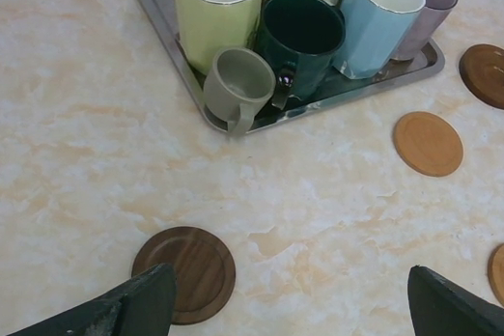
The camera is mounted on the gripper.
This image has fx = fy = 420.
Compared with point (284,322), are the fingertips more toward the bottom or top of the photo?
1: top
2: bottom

1

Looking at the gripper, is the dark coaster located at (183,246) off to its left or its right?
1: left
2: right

1

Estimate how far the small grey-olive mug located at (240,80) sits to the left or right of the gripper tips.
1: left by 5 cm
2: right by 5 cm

1

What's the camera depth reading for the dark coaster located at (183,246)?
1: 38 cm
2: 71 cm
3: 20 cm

1

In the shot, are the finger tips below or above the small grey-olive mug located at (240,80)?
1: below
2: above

1

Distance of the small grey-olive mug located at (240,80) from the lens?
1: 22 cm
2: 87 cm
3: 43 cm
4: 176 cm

3

